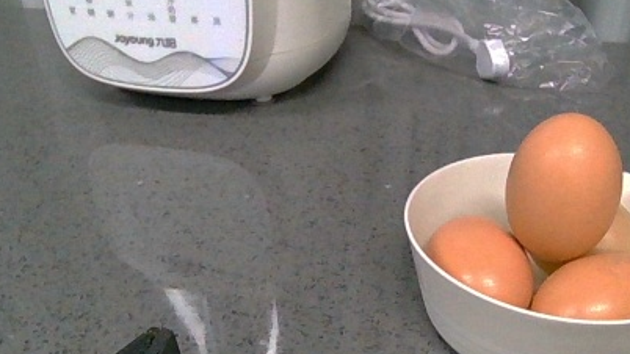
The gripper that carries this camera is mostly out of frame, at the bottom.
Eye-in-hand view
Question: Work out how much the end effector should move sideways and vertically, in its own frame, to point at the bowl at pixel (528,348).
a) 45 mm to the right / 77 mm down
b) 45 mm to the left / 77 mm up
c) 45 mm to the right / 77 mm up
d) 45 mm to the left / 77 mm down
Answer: a) 45 mm to the right / 77 mm down

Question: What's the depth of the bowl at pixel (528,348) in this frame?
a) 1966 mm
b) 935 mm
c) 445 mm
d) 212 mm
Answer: d) 212 mm

